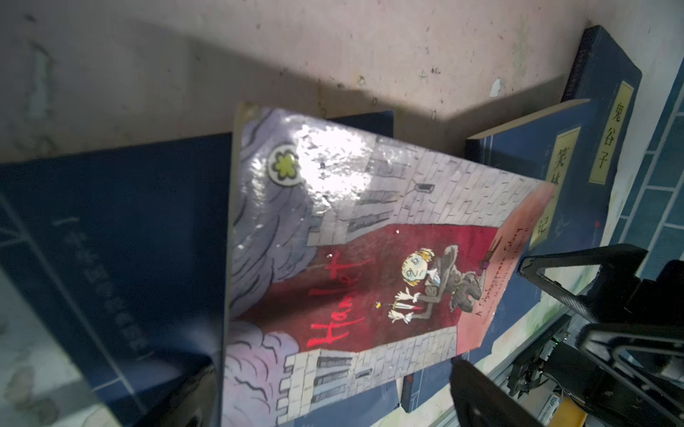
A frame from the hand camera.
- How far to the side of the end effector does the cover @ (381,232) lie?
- 2.0 centimetres to the right
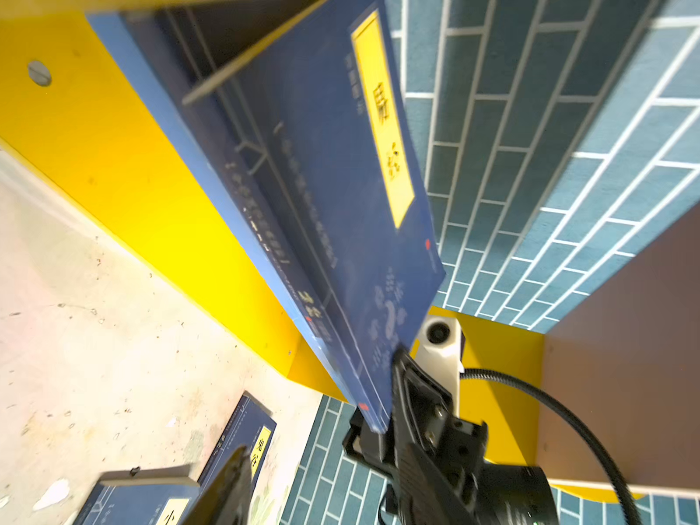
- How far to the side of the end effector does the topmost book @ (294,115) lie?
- 1.1 centimetres to the left
